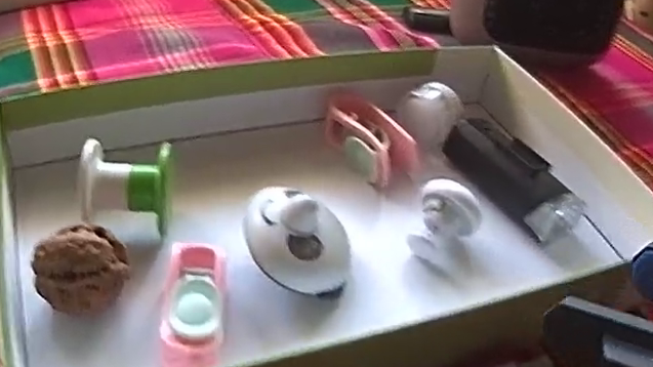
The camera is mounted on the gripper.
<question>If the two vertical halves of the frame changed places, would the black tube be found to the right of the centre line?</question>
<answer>no</answer>
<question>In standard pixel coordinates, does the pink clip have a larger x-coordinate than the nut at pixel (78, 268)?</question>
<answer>yes</answer>
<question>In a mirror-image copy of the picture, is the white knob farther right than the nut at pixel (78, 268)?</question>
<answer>no</answer>
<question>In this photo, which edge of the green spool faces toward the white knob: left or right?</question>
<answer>right</answer>
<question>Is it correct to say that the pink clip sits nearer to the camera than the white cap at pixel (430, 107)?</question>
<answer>yes</answer>
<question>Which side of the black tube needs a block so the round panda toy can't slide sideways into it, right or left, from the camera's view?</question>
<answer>left</answer>
